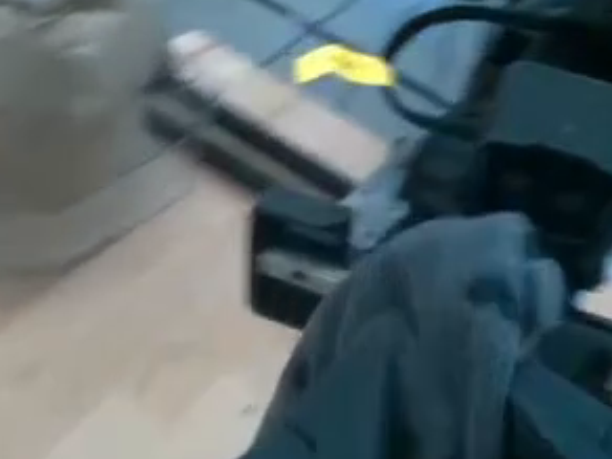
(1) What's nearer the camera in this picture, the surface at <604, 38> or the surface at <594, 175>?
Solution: The surface at <594, 175>
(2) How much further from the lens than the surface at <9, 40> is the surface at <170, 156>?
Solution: Approximately 239 millimetres
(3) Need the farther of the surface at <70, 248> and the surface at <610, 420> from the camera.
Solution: The surface at <70, 248>
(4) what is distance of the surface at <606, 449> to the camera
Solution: Approximately 65 millimetres
